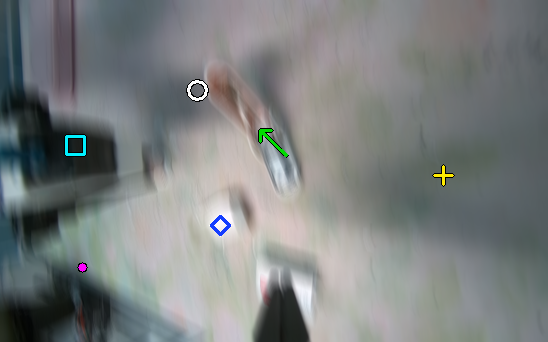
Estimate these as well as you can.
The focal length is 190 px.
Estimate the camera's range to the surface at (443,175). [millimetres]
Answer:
roughly 136 mm
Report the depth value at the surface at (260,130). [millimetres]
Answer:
roughly 172 mm
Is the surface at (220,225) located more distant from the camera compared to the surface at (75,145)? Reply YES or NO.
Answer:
YES
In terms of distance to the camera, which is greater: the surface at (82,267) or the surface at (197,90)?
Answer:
the surface at (82,267)
